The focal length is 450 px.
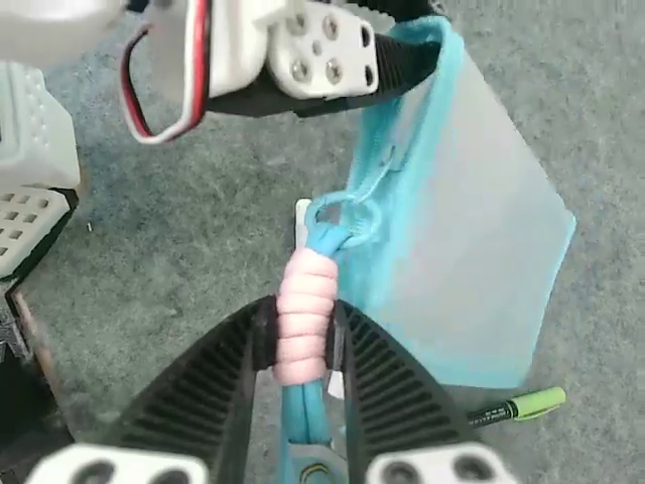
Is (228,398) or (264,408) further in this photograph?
(264,408)

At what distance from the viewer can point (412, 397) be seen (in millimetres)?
94

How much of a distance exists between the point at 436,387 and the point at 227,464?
0.145 feet

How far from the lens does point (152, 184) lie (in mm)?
273

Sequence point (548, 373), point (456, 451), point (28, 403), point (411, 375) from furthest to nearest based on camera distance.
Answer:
point (548, 373)
point (28, 403)
point (411, 375)
point (456, 451)

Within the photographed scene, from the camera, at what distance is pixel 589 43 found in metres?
0.34

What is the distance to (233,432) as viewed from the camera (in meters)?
0.09

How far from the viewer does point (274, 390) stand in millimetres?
278

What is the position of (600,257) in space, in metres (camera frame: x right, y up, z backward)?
(0.195, -0.011, -0.331)

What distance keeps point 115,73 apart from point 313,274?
21.6 centimetres

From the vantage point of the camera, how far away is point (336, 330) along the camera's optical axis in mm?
123

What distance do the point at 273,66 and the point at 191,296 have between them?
194 mm

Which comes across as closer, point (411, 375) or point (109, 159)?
point (411, 375)

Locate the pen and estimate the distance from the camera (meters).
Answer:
(524, 406), 0.303 meters

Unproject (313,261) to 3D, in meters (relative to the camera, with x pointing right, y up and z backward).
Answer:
(-0.005, -0.006, -0.136)

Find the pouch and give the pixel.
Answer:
[474,232]

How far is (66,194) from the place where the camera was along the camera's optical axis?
26.2 centimetres

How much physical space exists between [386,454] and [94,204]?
24.5 centimetres

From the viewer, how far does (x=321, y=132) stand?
0.968ft
